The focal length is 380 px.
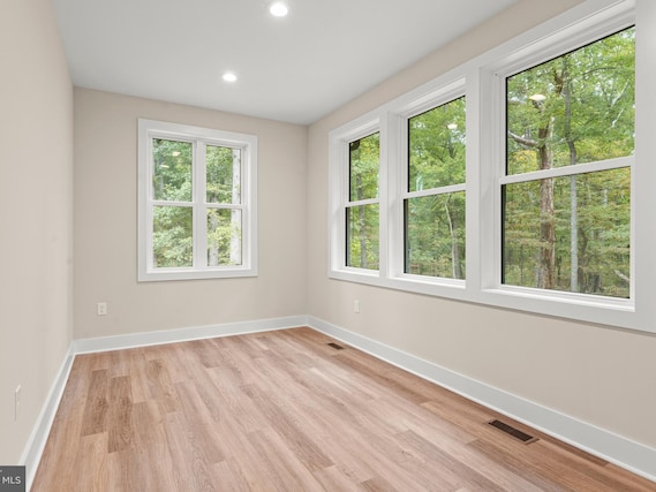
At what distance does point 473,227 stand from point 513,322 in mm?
682

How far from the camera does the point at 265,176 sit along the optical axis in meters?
4.57

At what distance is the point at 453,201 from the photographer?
300cm

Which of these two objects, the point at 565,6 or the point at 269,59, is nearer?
the point at 565,6

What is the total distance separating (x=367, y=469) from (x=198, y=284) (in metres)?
2.91

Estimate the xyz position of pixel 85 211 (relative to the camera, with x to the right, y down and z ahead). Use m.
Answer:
(-2.35, -0.34, 3.59)

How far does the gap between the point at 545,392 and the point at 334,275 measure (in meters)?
2.41

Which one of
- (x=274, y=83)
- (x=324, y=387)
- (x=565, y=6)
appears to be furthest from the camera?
(x=274, y=83)

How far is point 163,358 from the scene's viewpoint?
11.3 feet

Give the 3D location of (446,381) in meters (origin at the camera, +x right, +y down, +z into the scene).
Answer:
(0.88, 1.02, 2.87)

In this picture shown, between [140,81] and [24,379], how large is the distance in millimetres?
2771

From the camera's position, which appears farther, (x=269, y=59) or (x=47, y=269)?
(x=269, y=59)

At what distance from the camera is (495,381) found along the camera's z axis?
2535 millimetres

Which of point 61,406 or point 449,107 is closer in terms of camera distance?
point 61,406

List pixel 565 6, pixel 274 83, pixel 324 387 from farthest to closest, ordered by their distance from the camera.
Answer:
pixel 274 83 > pixel 324 387 > pixel 565 6

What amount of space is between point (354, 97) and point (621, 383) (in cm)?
320

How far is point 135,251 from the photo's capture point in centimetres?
383

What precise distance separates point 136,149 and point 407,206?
110 inches

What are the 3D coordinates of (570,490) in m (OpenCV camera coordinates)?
(1.07, 1.09, 1.73)

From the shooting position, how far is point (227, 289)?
171 inches

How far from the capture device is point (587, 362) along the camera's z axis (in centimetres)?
208

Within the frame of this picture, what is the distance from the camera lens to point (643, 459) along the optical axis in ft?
6.09

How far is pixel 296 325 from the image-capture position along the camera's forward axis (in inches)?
188
